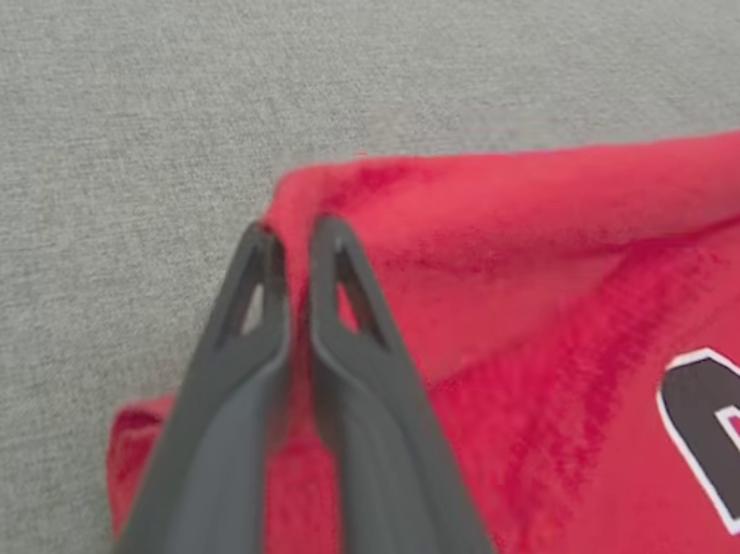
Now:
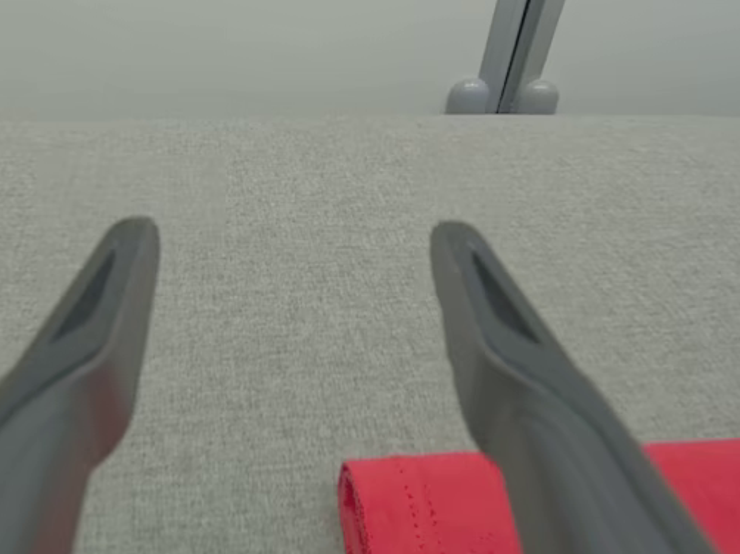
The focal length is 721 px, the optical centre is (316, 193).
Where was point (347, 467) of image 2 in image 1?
[122, 430]
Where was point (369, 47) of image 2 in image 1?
out of view
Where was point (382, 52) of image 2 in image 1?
out of view
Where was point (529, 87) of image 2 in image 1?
out of view
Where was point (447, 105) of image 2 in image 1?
out of view
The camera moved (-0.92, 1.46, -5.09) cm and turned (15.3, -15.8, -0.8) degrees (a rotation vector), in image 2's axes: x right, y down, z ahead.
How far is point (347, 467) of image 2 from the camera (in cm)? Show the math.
Same point in image 1: (122, 430)
Lens distortion: small
Without the rotation = (122, 430) rotated by (-15.3, 15.8, 0.8) degrees = (310, 654)
Disparity in y = 654 − 467 = 187 px
Pixels from centre = 654 − 193 = 461 px
Depth = (focal length × move down − pixels from centre × move ahead) / disparity = (721 × 1.46 − 461 × (-5.09)) / 187 = (1052.66 − (-2346.49)) / 187 = 3399.15 / 187 = 18.2 cm
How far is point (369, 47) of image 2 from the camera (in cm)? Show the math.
Same point in image 1: out of view, so can't triangulate
Estimated depth ≈ 65.9 cm
